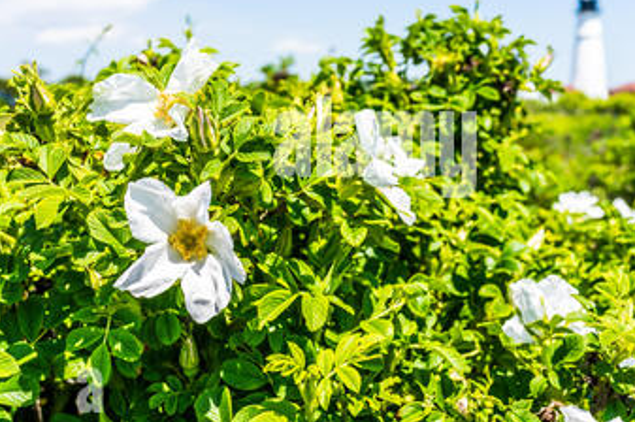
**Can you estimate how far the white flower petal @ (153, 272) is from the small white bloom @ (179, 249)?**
1.9 cm

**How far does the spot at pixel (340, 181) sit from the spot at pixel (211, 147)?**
Somewhere around 8.5 cm.

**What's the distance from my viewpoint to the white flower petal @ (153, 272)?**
Depth: 56.1 cm.

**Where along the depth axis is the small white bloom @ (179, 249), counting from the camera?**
Estimated at 56.9 cm.

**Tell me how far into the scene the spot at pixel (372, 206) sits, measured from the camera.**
I'd estimate 64.9 cm.

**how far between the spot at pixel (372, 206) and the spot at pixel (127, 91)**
It's about 16.5 cm.

